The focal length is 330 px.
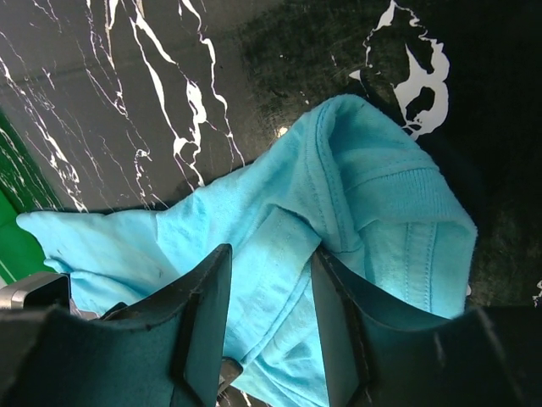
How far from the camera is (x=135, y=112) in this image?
0.654ft

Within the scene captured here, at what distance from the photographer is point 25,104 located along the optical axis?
30.1cm

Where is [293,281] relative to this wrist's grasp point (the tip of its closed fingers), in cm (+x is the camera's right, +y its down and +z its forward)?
(1.1, 1.5, 0.6)

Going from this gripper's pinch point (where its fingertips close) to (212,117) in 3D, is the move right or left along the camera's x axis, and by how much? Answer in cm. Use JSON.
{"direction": "left", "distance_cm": 2.9}

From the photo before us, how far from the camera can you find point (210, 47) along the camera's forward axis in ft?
0.463

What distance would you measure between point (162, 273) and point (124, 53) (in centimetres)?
18.5

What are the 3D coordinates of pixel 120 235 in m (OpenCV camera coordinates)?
(-0.142, 0.026, 0.305)

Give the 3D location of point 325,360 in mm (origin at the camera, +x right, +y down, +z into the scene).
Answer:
(17, 52, 112)

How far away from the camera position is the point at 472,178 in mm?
105

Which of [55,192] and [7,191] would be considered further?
[7,191]

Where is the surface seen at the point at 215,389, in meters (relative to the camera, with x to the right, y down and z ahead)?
(-0.020, 0.061, 0.111)

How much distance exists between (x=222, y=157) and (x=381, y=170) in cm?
8.8

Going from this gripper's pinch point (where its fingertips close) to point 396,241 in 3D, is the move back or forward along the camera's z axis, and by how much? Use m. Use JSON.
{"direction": "back", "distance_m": 0.023}

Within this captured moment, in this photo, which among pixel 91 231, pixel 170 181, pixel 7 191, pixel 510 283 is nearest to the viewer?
pixel 510 283

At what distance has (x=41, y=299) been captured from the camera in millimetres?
247

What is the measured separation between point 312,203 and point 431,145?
0.153 ft

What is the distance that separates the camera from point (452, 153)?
10.5cm

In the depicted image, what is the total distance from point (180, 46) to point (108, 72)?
0.234ft

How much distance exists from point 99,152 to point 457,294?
0.256 m

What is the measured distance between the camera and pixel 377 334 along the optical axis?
5.6cm

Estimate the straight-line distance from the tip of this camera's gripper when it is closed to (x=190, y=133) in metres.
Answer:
0.079

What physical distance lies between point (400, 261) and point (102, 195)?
10.60 inches

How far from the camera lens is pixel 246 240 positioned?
16.9cm

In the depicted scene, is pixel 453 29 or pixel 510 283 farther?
pixel 510 283

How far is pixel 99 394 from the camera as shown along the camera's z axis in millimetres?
45

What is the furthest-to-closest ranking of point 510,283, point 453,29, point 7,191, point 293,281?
point 7,191 → point 293,281 → point 510,283 → point 453,29
